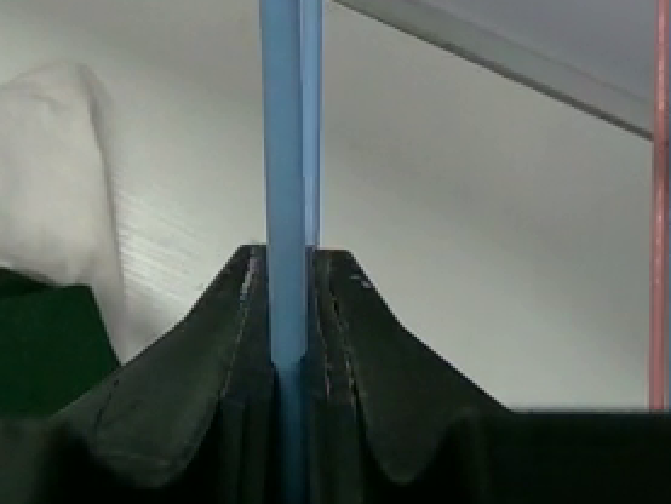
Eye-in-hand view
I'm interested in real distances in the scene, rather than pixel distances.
Between pixel [626, 149] and pixel [432, 253], what's the distance? Tell me briefly.
About 15.1 cm.
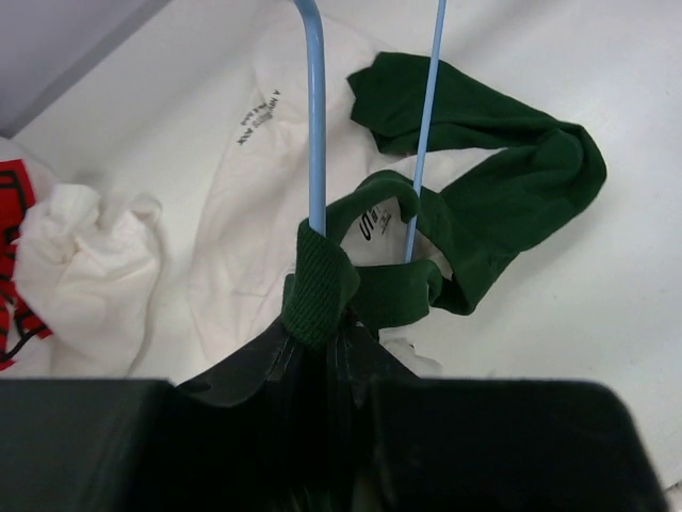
Between pixel [126, 142] and pixel [368, 173], what's the distance? Tell me briefly.
About 28.1 cm.
